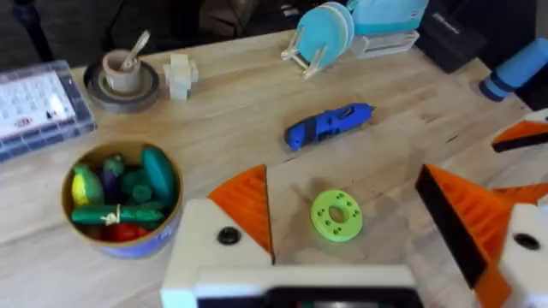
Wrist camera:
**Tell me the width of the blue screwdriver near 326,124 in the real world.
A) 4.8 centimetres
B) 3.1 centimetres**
A

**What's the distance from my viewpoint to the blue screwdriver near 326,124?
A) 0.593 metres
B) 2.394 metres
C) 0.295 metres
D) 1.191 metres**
A

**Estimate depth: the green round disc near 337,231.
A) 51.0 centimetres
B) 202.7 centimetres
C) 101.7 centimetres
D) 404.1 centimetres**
A

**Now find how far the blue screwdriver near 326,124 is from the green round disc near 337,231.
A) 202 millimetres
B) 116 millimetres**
A

